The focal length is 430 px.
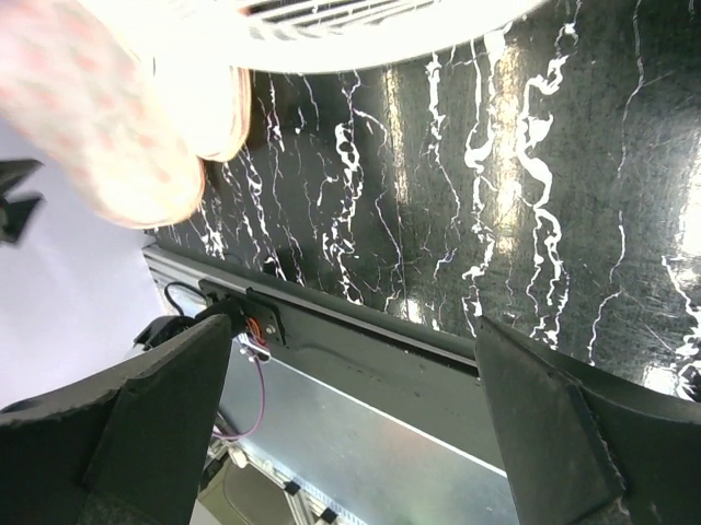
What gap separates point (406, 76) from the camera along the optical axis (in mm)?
327

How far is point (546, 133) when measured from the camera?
0.931 feet

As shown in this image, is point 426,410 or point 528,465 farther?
point 426,410

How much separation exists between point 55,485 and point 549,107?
0.304m

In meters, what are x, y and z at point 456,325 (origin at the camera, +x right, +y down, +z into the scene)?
(0.098, 0.056, 0.415)

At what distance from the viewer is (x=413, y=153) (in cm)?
35.6

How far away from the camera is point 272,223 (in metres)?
0.531

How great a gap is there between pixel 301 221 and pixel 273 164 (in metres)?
0.070

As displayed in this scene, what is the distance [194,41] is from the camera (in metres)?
0.213

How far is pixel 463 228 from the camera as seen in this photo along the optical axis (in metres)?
0.358

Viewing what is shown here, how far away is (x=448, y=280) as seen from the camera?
1.298 ft

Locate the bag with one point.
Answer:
[121, 120]

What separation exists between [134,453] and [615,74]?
0.293m

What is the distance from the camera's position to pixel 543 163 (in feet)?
0.963

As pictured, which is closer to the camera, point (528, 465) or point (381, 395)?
point (528, 465)

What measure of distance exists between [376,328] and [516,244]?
21.5 centimetres

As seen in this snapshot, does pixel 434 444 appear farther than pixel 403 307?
Yes

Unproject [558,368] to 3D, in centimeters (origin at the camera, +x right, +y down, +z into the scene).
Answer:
(4.4, 2.2, 9.3)
